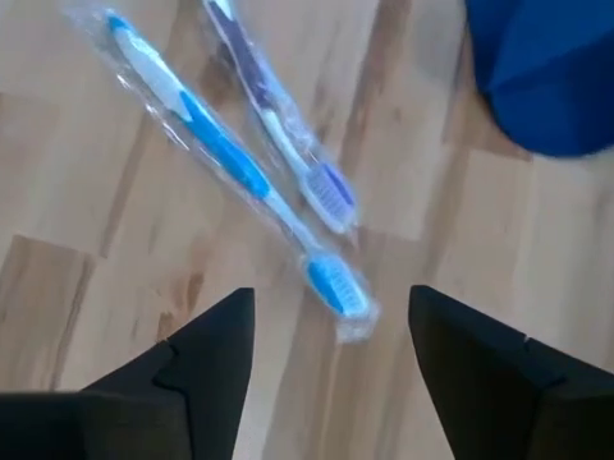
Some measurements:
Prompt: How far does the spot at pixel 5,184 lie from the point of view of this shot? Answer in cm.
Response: 18.5 cm

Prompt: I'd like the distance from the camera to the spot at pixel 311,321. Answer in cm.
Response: 17.7 cm

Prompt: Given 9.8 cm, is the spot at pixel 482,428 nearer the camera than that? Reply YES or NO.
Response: YES

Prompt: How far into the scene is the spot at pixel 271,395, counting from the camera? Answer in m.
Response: 0.170 m

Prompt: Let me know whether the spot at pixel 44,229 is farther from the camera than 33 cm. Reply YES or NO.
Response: NO

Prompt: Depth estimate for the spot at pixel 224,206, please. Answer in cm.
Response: 18.5 cm

